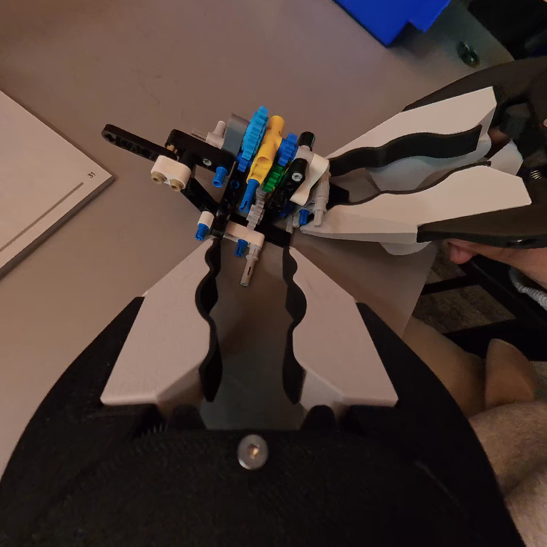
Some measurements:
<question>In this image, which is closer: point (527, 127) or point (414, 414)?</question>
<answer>Point (414, 414) is closer to the camera.</answer>
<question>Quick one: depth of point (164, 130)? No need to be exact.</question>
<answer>16 centimeters, roughly.</answer>
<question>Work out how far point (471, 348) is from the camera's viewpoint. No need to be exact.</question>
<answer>It's about 36 centimeters away.</answer>
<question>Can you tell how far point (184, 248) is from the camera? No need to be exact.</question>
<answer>Roughly 14 centimeters from the viewpoint.</answer>
